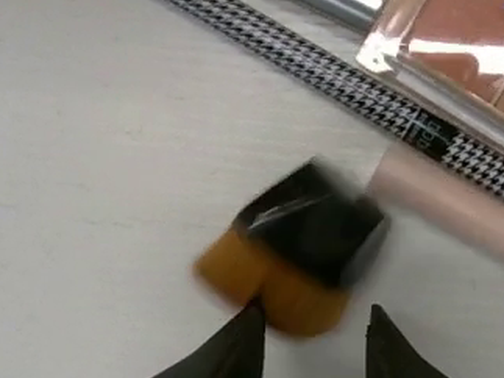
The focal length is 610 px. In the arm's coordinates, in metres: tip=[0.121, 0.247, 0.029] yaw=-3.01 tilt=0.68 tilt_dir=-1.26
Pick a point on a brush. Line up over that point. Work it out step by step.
Brush: pixel (295, 246)
Spot straight below the gripper: (314, 321)
Offset right in the image ~ -0.003 m
Offset up in the image ~ 0.020 m
Image right, in the arm's axes = (cos(yaw), sin(yaw)) = (cos(-3.01), sin(-3.01)) = (-0.991, -0.131)
Image up, in the arm's axes = (-sin(yaw), cos(yaw)) = (0.131, -0.991)
Move = offset right * image right + offset up * image up = -0.003 * (-0.991, -0.131) + 0.020 * (0.131, -0.991) = (0.006, -0.019) m
Goal = tip + move = (0.121, 0.247) + (0.006, -0.019) = (0.127, 0.228) m
Length of the move = sqrt(0.006**2 + (-0.019)**2) = 0.01992 m
Lined up before the move (within 0.02 m)? 0.01992 < 0.02, so yes
